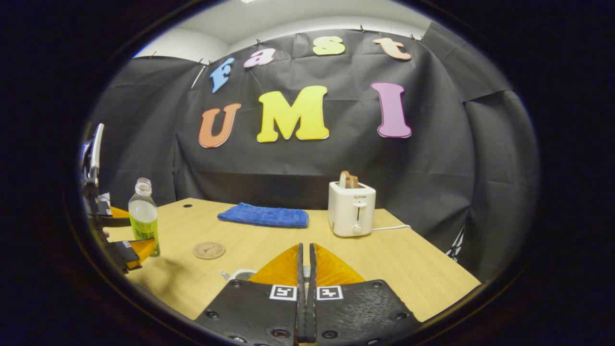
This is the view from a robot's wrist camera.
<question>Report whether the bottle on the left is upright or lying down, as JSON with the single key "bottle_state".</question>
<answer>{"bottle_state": "upright"}</answer>
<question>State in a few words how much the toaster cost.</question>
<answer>Can't tell from the photo.</answer>
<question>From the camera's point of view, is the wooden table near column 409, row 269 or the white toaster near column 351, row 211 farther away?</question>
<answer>the white toaster</answer>
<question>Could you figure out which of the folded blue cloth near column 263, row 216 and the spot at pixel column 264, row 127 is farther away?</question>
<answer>the spot at pixel column 264, row 127</answer>
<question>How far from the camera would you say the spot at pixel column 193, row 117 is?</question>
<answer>75.2 cm</answer>
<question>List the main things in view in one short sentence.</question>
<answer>A toaster, a blue cloth, a bottle, a round coaster-like disc and gripper fingers are in view, with colourful letters on a black curtain behind the table.</answer>
